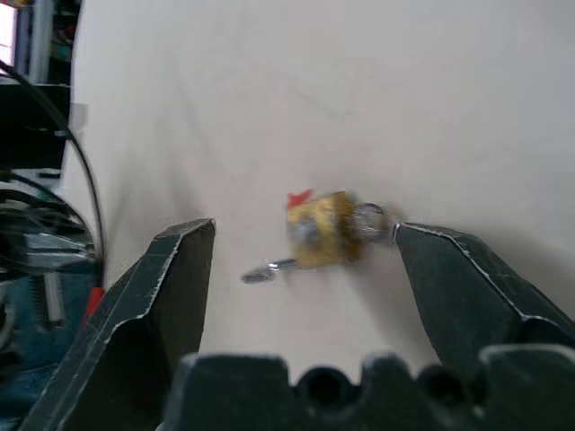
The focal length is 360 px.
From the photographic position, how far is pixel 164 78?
24.9cm

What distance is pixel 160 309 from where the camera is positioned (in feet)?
0.20

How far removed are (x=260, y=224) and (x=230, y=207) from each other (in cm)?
2.7

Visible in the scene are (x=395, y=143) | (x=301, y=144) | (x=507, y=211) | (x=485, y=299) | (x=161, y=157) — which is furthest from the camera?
(x=161, y=157)

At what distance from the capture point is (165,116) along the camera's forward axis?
0.24 metres

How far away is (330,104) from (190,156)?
0.354 ft

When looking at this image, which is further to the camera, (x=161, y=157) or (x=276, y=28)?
(x=161, y=157)

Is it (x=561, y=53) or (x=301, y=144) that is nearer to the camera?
(x=561, y=53)

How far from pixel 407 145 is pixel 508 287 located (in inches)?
2.22

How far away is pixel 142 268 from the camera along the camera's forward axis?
6.7cm

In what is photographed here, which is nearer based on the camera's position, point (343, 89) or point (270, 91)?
point (343, 89)

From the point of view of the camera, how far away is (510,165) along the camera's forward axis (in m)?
0.09

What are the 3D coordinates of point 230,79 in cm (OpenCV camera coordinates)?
(-2.8, -7.1, 18.6)

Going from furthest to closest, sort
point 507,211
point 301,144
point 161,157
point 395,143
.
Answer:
1. point 161,157
2. point 301,144
3. point 395,143
4. point 507,211

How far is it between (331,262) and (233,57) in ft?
0.41

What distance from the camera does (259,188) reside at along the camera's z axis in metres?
0.16

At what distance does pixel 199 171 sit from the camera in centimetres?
20.4

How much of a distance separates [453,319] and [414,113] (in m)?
0.06

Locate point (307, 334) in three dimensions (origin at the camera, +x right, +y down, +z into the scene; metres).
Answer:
(0.009, 0.045, 0.133)

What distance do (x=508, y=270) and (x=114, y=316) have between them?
72 mm

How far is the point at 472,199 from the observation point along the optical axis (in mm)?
93

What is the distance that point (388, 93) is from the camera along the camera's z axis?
11.5 cm

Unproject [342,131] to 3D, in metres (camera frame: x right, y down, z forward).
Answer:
(0.021, -0.030, 0.128)
